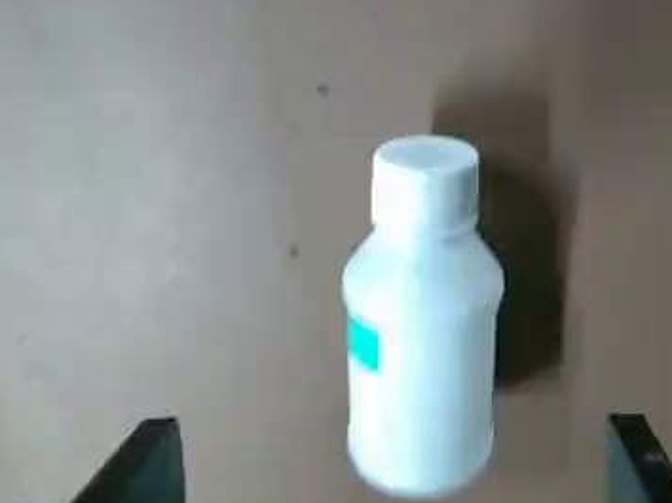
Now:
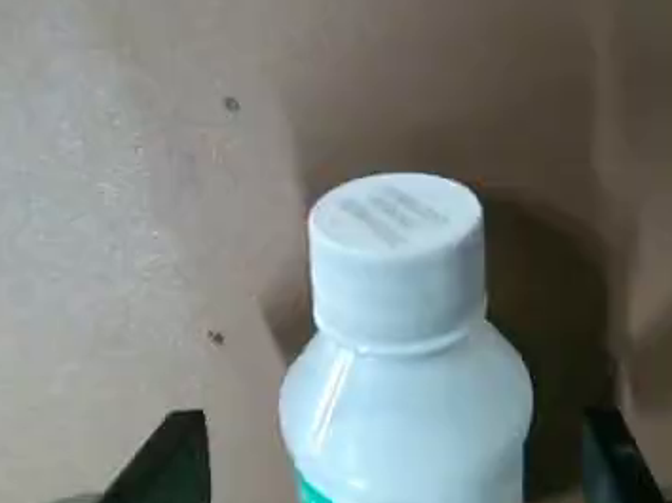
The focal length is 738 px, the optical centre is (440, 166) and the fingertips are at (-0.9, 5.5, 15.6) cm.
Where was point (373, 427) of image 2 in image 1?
[402, 283]
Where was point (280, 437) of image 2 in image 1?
[340, 303]
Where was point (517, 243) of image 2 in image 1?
[497, 191]
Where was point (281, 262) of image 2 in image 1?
[344, 199]
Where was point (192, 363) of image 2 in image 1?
[277, 268]
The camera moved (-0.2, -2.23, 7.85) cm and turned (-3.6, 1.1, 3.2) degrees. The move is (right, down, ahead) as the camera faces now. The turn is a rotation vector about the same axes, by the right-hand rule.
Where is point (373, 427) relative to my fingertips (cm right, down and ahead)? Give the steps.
In image 1: (402, 283)
Lens distortion: small
With the camera's turn undone = (402, 283) rotated by (3.6, -1.1, -3.2) degrees = (393, 238)
Parallax in y = 238 - 427 = -189 px
Pixels from centre = 238 - 166 = 72 px
Depth = (focal length * move down - pixels from centre * move ahead) / parallax = (738 * (-2.23) - 72 * 7.85) / (-189) = (-1645.74 - 565.2) / (-189) = -2210.94 / (-189) = 11.7 cm
Right of the camera = (x - centre x) * depth / focal length = (373 - 440) * 11.7 / 738 = -1.1 cm
Down from the camera = (y - centre y) * depth / focal length = (427 - 166) * 11.7 / 738 = 4.1 cm
Offset = (right, down, depth) - fingertips = (-1.1, 4.1, 11.7) - (-0.9, 5.5, 15.6) = (-0.2, -1.4, -3.9) cm
If I closed now, would that point be between the fingertips? maybe
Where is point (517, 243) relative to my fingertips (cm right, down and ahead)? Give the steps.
In image 1: (497, 191)
Lens distortion: small
With the camera's turn undone = (497, 191) rotated by (3.6, -1.1, -3.2) degrees = (483, 142)
Parallax in y = 142 - 243 = -101 px
Pixels from centre = 142 - 166 = -24 px
Depth = (focal length * move down - pixels from centre * move ahead) / parallax = (738 * (-2.23) - (-24) * 7.85) / (-101) = (-1645.74 - (-188.4)) / (-101) = -1457.34 / (-101) = 14.4 cm
Right of the camera = (x - centre x) * depth / focal length = (517 - 440) * 14.4 / 738 = 1.5 cm
Down from the camera = (y - centre y) * depth / focal length = (243 - 166) * 14.4 / 738 = 1.5 cm
Offset = (right, down, depth) - fingertips = (1.5, 1.5, 14.4) - (-0.9, 5.5, 15.6) = (2.4, -4.0, -1.2) cm
If I closed now, would that point be between the fingertips? no
